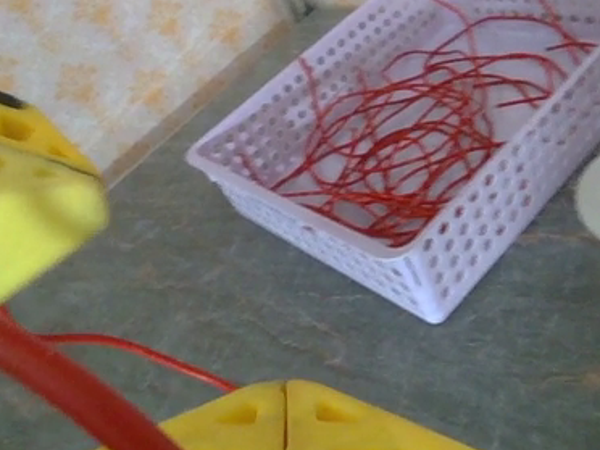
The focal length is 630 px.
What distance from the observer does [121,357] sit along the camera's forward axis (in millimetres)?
511

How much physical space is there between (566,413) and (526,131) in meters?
0.16

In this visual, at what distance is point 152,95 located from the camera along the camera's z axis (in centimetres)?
80.7

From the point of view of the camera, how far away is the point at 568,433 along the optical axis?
33.5 cm

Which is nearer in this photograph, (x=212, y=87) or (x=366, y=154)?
(x=366, y=154)

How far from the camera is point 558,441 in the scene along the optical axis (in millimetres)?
333

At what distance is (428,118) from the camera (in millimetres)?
560

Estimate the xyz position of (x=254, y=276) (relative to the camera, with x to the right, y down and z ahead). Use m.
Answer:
(-0.037, 0.041, 0.514)

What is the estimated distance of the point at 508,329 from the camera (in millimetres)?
388

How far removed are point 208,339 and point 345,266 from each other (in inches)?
4.76

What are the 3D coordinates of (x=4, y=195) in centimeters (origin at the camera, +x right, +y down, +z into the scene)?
(-6.6, -0.6, 13.8)

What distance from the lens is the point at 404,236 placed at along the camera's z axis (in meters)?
0.47

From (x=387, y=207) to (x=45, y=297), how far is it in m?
0.35

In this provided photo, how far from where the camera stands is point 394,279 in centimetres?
39.7

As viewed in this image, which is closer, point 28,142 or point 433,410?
point 28,142

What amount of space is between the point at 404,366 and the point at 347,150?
23.6cm

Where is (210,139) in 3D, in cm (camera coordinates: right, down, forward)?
(-7.7, -7.3, 53.4)

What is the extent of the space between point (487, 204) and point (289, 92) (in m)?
0.24

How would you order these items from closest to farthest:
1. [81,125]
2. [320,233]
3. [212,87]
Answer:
[320,233] → [81,125] → [212,87]

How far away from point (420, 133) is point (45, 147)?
0.43m

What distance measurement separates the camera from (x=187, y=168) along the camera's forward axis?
67.6 cm

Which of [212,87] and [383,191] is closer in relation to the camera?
[383,191]

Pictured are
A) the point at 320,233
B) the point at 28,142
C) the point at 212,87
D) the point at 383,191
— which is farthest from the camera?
the point at 212,87
